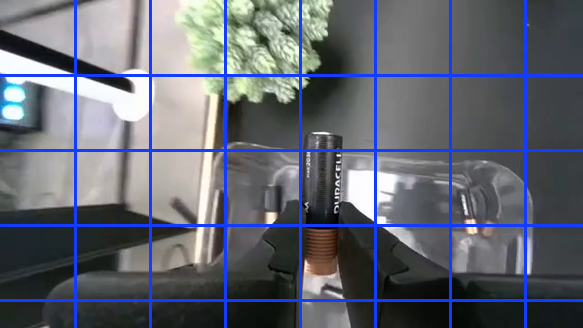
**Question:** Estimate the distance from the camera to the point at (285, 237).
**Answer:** 7.5 centimetres

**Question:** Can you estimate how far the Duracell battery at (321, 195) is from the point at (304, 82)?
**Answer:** 22.7 centimetres

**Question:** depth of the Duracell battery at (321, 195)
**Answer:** 10.5 centimetres

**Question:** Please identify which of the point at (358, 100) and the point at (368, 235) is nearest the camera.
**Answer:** the point at (368, 235)

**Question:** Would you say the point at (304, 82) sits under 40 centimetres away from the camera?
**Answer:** yes

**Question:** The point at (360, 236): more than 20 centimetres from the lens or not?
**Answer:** no

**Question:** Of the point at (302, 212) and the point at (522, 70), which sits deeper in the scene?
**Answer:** the point at (522, 70)

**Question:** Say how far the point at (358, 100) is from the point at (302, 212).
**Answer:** 28.9 centimetres

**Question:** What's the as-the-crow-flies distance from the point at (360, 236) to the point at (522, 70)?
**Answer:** 32.2 centimetres

